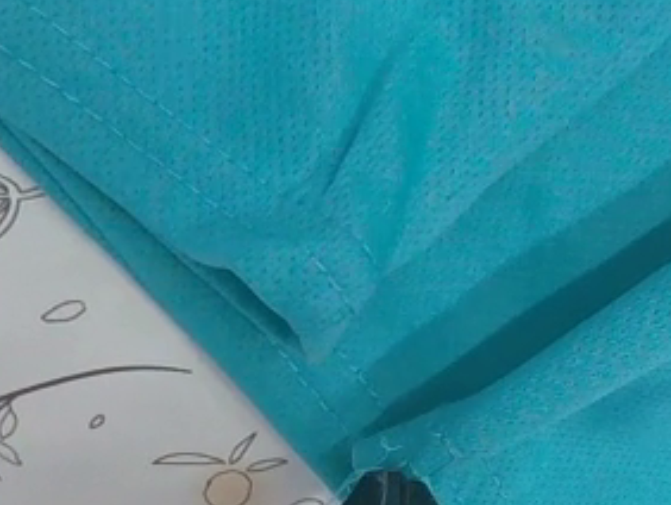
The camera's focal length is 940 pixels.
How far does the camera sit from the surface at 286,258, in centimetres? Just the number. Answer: 14.0
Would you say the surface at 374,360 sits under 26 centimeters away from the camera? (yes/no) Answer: yes
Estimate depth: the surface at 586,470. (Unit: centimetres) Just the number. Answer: 16.4
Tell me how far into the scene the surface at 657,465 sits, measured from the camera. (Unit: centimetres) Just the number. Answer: 16.5
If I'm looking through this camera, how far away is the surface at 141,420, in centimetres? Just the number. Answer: 15.9
